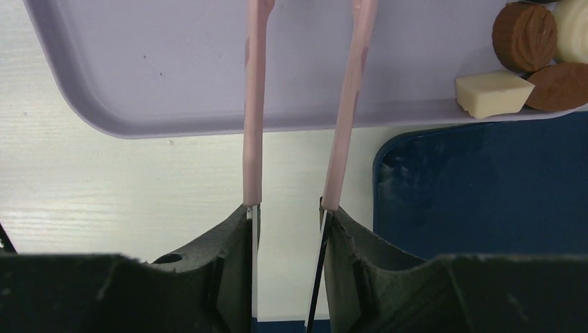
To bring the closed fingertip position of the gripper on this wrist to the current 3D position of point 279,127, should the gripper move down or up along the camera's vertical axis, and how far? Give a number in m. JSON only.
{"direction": "up", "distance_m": 0.041}

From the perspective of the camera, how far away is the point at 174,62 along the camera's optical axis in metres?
0.171

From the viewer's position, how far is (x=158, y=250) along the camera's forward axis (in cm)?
23.7

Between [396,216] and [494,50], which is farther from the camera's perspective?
[396,216]

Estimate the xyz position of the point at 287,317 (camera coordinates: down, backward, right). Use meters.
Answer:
(0.133, -0.265, -0.005)

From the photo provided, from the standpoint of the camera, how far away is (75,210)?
22.3cm

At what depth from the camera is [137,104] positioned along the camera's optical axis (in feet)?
0.601

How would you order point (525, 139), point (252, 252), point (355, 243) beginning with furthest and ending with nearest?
1. point (525, 139)
2. point (252, 252)
3. point (355, 243)

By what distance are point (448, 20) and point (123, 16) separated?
0.174 metres

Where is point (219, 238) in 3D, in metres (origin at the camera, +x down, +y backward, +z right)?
(0.021, -0.091, -0.022)

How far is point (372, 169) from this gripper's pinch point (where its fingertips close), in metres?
0.074

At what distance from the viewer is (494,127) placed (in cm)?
17.9

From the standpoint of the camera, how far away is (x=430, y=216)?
8.26 inches

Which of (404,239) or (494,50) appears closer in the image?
(494,50)

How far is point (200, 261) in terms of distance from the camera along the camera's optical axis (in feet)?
0.231

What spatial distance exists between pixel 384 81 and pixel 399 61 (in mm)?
13

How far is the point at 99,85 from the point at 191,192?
0.087 metres

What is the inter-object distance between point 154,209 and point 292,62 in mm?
144

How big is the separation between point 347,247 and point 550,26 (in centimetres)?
15.3

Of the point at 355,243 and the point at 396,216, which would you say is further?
the point at 396,216

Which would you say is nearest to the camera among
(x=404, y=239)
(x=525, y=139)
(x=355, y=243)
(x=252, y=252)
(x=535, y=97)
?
(x=355, y=243)

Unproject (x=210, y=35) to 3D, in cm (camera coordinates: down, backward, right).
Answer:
(-7.3, -16.4, -4.5)

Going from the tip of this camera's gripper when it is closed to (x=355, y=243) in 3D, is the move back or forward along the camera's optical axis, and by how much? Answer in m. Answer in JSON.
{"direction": "back", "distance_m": 0.063}

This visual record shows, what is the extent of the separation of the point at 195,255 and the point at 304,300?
0.205 meters

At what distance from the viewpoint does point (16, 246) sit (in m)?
0.241

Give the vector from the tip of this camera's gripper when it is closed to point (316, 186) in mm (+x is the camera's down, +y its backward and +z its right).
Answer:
(-3, -56, 18)

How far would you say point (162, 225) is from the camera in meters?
0.226
